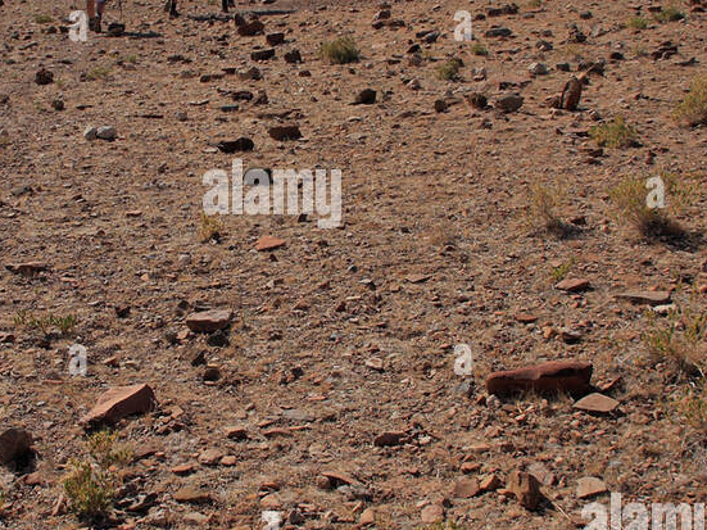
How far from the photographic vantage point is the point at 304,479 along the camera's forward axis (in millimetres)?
4759

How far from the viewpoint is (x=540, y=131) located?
9889 millimetres

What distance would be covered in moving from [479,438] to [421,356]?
94cm

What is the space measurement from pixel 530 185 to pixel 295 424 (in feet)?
12.7

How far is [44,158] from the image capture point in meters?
10.2

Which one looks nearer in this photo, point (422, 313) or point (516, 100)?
point (422, 313)

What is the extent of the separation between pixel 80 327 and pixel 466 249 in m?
2.85

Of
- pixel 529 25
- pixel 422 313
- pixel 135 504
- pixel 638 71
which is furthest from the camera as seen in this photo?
pixel 529 25

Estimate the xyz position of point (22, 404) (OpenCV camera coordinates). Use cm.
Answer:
(-190, 80, 545)

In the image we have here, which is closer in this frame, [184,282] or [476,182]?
[184,282]

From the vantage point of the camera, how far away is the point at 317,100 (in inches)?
462

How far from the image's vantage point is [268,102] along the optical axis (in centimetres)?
1174

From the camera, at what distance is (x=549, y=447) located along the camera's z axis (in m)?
4.89

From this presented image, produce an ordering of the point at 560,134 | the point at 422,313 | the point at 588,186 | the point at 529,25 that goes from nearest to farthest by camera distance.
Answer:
the point at 422,313 → the point at 588,186 → the point at 560,134 → the point at 529,25

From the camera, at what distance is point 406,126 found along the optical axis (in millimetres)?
10435

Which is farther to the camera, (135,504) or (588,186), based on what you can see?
(588,186)

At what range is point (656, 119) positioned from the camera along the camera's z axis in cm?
991

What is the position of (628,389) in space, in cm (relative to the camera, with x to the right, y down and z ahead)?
(144, 66, 531)

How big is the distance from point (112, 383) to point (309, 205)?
3108 millimetres

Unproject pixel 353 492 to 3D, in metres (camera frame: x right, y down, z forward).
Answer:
(-0.01, 1.07, 4.63)

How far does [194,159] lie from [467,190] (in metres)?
2.98

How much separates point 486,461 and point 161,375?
82.1 inches

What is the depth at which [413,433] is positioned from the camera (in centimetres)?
510
